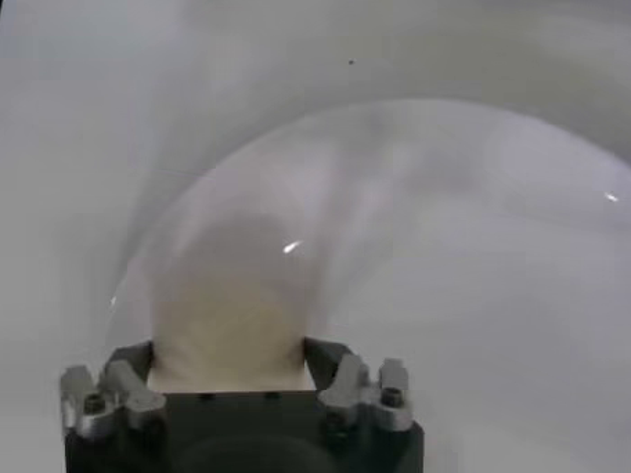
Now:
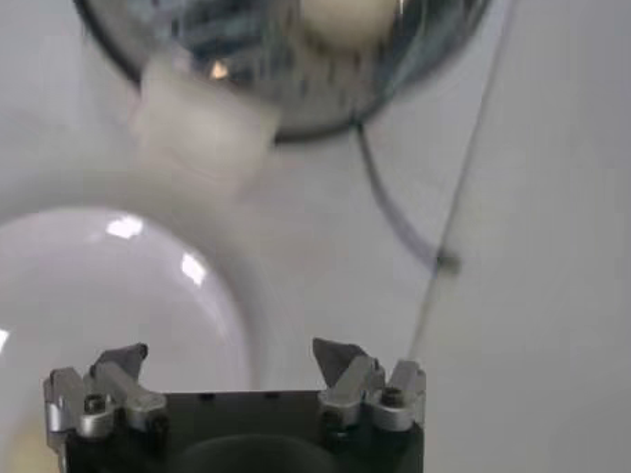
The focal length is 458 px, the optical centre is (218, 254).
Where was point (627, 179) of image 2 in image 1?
out of view
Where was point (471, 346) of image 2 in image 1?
out of view
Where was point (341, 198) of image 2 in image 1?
out of view
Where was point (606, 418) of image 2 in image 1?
out of view
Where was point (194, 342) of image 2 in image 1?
[595, 333]
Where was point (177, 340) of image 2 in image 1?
[559, 332]
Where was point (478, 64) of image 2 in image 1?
out of view
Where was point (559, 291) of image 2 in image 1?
out of view
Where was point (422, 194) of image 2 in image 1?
out of view
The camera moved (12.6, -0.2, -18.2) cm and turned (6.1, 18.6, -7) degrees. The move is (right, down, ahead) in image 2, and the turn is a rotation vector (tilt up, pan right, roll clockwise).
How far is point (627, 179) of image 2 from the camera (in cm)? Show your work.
Match in image 1: out of view, so can't triangulate
Depth ≈ 60.0 cm
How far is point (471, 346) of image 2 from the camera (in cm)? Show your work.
Match in image 1: out of view, so can't triangulate
Depth ≈ 53.3 cm
